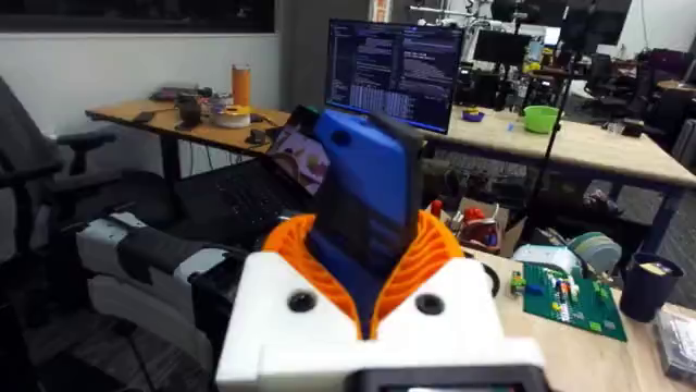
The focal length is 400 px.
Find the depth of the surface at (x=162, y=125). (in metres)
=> About 1.717 m from the camera.
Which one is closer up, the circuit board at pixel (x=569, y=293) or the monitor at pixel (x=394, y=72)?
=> The circuit board, by the look of it.
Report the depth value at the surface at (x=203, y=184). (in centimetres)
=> Depth: 100.6 cm.
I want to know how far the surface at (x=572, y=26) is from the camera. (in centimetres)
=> Estimated at 592.5 cm.
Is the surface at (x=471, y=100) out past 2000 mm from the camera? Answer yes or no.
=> yes
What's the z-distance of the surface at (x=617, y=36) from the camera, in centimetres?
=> That's 604.5 cm.
